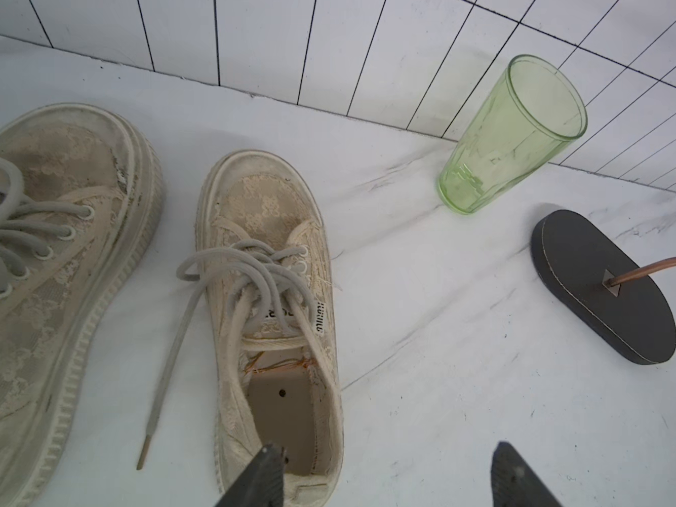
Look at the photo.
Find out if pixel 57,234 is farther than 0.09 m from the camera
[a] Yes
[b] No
a
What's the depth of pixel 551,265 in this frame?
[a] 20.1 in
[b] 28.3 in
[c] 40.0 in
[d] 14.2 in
d
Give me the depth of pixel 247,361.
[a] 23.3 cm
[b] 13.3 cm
a
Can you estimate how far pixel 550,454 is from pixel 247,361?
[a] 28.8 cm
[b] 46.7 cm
a
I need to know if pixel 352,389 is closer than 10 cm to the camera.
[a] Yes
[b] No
b
